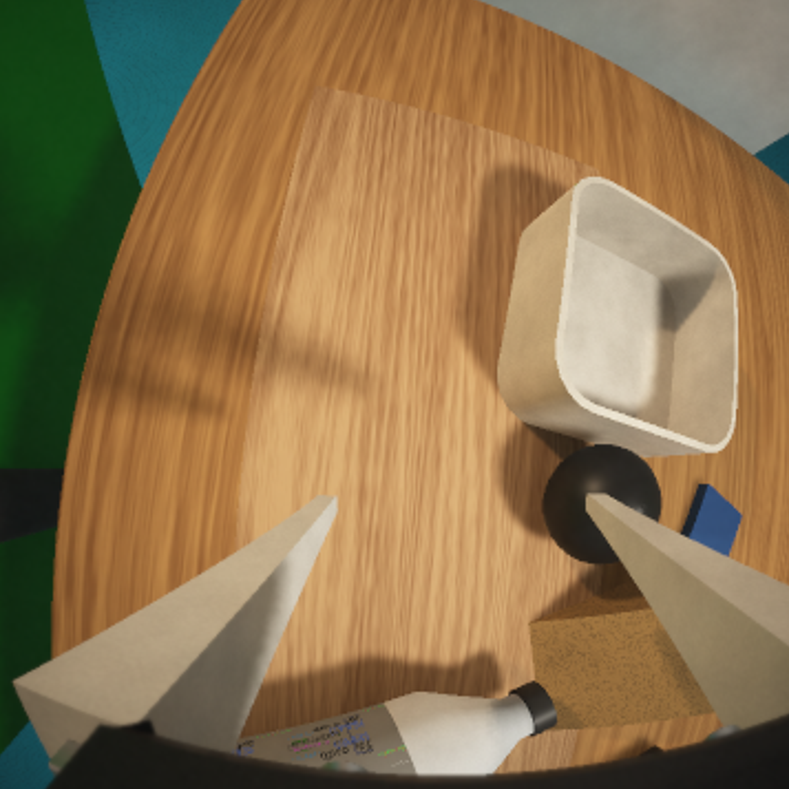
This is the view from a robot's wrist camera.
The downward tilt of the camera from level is 73°.
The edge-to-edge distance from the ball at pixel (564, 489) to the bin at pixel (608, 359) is 0.6 centimeters.
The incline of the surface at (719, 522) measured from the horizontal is 0°.
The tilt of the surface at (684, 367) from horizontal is 88°.
